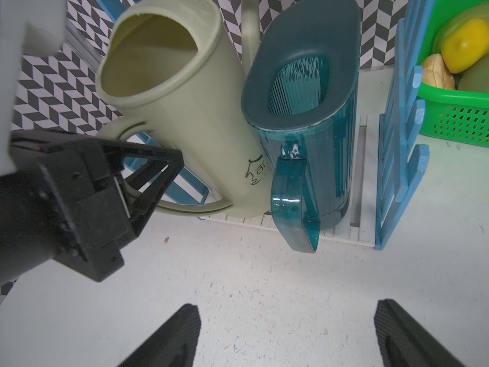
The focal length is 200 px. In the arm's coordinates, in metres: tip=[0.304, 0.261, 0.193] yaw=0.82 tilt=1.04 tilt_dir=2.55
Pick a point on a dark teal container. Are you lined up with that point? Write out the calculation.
Dark teal container: at (309, 127)
Spot straight below the gripper: (312, 320)
Offset right in the image ≈ 0.025 m
Offset up in the image ≈ 0.096 m
Image right, in the arm's axes = (cos(yaw), sin(yaw)) = (cos(0.82), sin(0.82)) = (0.682, 0.731)
Image up, in the arm's axes = (-sin(yaw), cos(yaw)) = (-0.731, 0.682)
Move = offset right × image right + offset up × image up = 0.025 × (0.682, 0.731) + 0.096 × (-0.731, 0.682) = (-0.053, 0.084) m
Goal = tip + move = (0.304, 0.261) + (-0.053, 0.084) = (0.251, 0.345) m
Distance to move = √((-0.053)² + 0.084²) = 0.099 m
Lined up (within 0.02 m)? 0.099 ≥ 0.02, so no
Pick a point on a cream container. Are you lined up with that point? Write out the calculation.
Cream container: at (192, 111)
Spot straight below the gripper: (312, 320)
Offset right in the image ≈ -0.063 m
Offset up in the image ≈ 0.127 m
Image right, in the arm's axes = (cos(yaw), sin(yaw)) = (cos(0.82), sin(0.82)) = (0.682, 0.731)
Image up, in the arm's axes = (-sin(yaw), cos(yaw)) = (-0.731, 0.682)
Move = offset right × image right + offset up × image up = -0.063 × (0.682, 0.731) + 0.127 × (-0.731, 0.682) = (-0.136, 0.041) m
Goal = tip + move = (0.304, 0.261) + (-0.136, 0.041) = (0.168, 0.302) m
Distance to move = √((-0.136)² + 0.041²) = 0.142 m
Lined up (within 0.02 m)? 0.142 ≥ 0.02, so no
